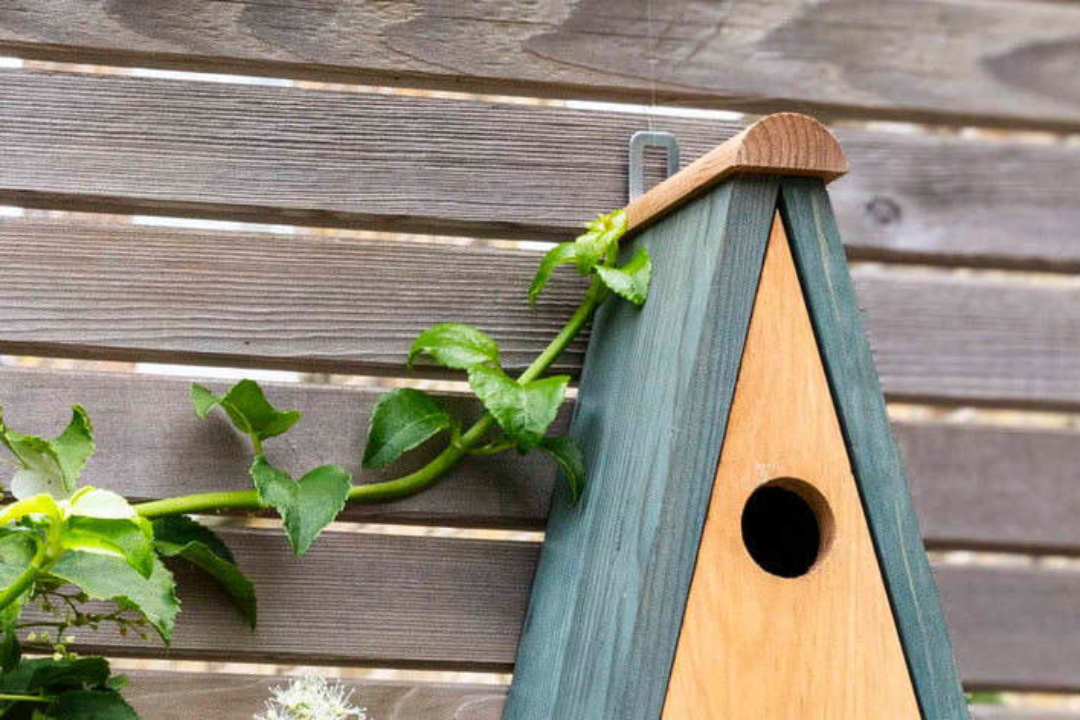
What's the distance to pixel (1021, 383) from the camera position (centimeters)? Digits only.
106.1

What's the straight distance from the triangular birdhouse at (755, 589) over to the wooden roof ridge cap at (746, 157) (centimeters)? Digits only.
14.9

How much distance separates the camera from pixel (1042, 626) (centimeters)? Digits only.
106.2

